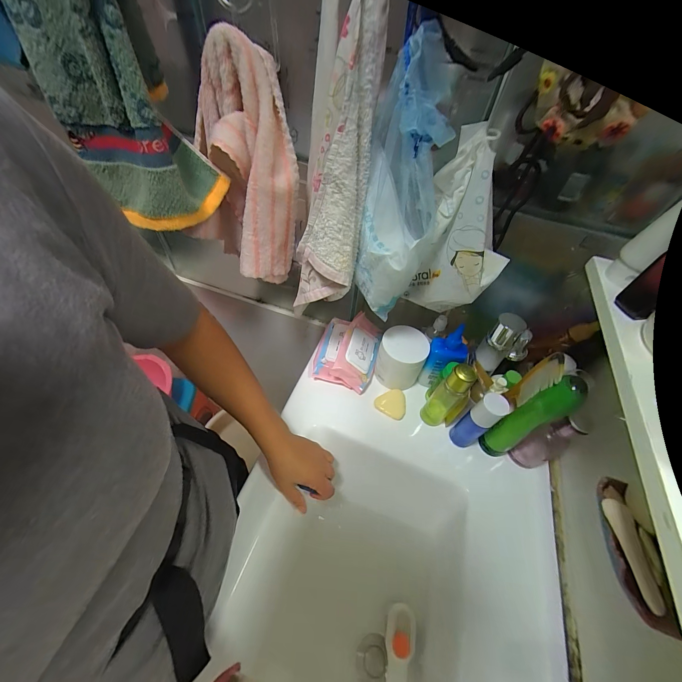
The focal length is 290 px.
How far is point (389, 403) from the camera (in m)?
0.561
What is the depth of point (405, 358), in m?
0.536
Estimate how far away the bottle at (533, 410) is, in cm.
45.1
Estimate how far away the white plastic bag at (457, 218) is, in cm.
39.3
